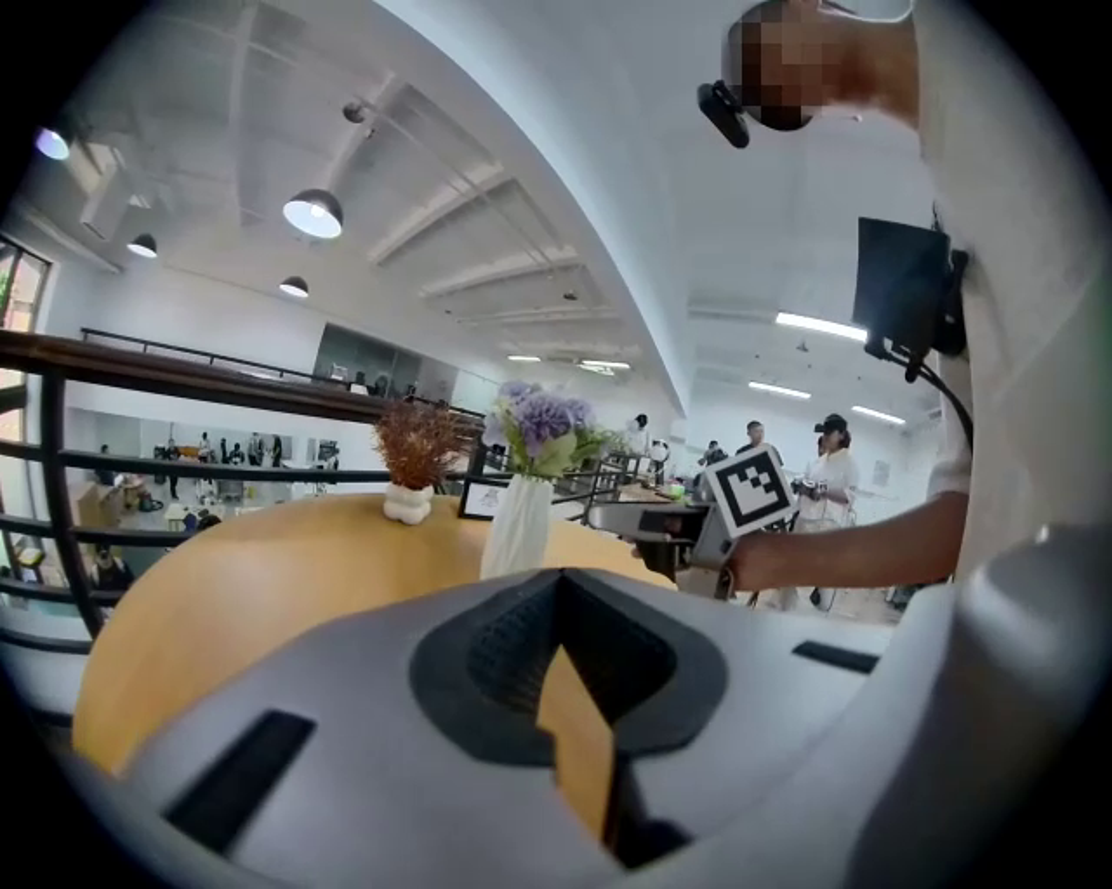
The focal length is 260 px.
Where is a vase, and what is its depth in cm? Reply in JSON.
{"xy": [516, 528], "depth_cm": 27.6}
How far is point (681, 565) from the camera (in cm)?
23.5
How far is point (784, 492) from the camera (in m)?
0.179
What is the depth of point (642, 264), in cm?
163.6
